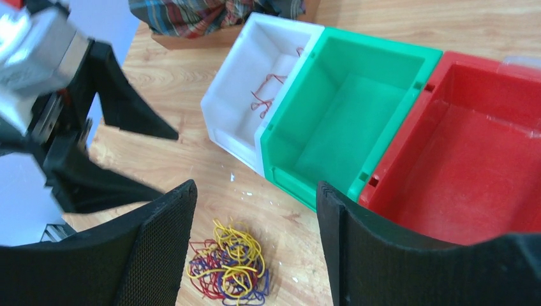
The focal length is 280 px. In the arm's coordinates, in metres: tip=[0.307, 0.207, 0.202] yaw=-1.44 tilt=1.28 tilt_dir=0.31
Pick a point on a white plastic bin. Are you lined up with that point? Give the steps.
White plastic bin: pixel (273, 46)
Where the gripper would land if lowered vertically: (352, 221)
Offset right in the image ≈ -0.080 m
Offset up in the image ≈ 0.253 m
Image right, in the arm's axes = (cos(yaw), sin(yaw)) = (cos(-1.44), sin(-1.44)) = (0.130, -0.991)
Image up, in the arm's axes = (-sin(yaw), cos(yaw)) = (0.991, 0.130)
Move = offset right · image right + offset up · image up = -0.080 · (0.130, -0.991) + 0.253 · (0.991, 0.130) = (0.240, 0.112) m
Target = tip + move = (0.307, 0.207) + (0.240, 0.112) = (0.547, 0.319) m
Distance to move = √(0.240² + 0.112²) = 0.265 m
Lined up (within 0.02 m)? 0.265 ≥ 0.02, so no
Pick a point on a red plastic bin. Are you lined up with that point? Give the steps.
Red plastic bin: pixel (453, 186)
Where the gripper would land if lowered vertically: (352, 221)
Offset right in the image ≈ 0.100 m
Offset up in the image ≈ 0.026 m
Image right, in the arm's axes = (cos(yaw), sin(yaw)) = (cos(-1.44), sin(-1.44)) = (0.130, -0.991)
Image up, in the arm's axes = (-sin(yaw), cos(yaw)) = (0.991, 0.130)
Move = offset right · image right + offset up · image up = 0.100 · (0.130, -0.991) + 0.026 · (0.991, 0.130) = (0.039, -0.096) m
Target = tip + move = (0.307, 0.207) + (0.039, -0.096) = (0.346, 0.111) m
Distance to move = √(0.039² + (-0.096)²) = 0.104 m
Lined up (within 0.02 m)? 0.104 ≥ 0.02, so no
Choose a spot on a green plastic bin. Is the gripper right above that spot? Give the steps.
Green plastic bin: pixel (357, 85)
Where the gripper would land if lowered vertically: (352, 221)
Offset right in the image ≈ 0.025 m
Offset up in the image ≈ 0.162 m
Image right, in the arm's axes = (cos(yaw), sin(yaw)) = (cos(-1.44), sin(-1.44)) = (0.130, -0.991)
Image up, in the arm's axes = (-sin(yaw), cos(yaw)) = (0.991, 0.130)
Move = offset right · image right + offset up · image up = 0.025 · (0.130, -0.991) + 0.162 · (0.991, 0.130) = (0.164, -0.004) m
Target = tip + move = (0.307, 0.207) + (0.164, -0.004) = (0.471, 0.203) m
Distance to move = √(0.164² + (-0.004)²) = 0.164 m
Lined up (within 0.02 m)? 0.164 ≥ 0.02, so no
